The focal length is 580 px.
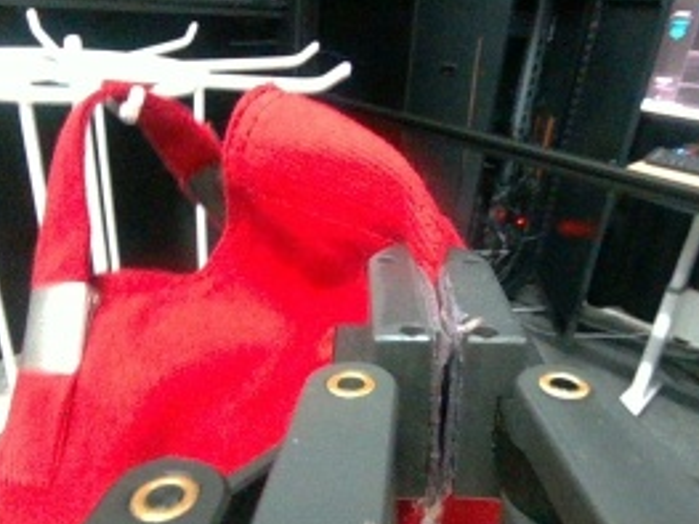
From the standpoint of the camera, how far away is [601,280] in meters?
2.14

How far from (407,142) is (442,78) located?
8.01 inches

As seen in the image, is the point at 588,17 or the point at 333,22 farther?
the point at 588,17

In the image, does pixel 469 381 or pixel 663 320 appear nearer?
pixel 469 381

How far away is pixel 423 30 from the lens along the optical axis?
1.63m

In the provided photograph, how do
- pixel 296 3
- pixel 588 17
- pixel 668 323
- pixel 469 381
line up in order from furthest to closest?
pixel 588 17
pixel 668 323
pixel 296 3
pixel 469 381

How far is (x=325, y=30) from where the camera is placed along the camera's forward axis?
157.0cm

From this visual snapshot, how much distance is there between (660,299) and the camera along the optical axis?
6.616 feet

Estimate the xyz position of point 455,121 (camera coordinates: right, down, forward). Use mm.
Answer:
(304, -401, 1641)

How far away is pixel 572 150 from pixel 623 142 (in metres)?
0.52

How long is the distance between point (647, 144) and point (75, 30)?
1.38 m

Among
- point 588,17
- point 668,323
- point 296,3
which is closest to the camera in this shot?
point 296,3

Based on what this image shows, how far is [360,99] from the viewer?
167.0cm

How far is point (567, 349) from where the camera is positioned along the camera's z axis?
196.7 cm

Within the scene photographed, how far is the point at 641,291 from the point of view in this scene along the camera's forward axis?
206.0 centimetres

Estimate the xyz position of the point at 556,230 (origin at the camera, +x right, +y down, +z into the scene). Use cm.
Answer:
(73.8, -11.4, 203.2)

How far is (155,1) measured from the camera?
3.984 ft

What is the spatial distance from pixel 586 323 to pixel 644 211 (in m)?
0.44

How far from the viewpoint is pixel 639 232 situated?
6.575 ft

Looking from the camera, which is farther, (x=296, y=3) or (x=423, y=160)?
(x=423, y=160)

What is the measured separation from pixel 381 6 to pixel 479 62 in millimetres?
309

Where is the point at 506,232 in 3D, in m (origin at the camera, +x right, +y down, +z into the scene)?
(0.568, -0.106, 2.075)

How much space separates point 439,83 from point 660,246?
0.99 meters
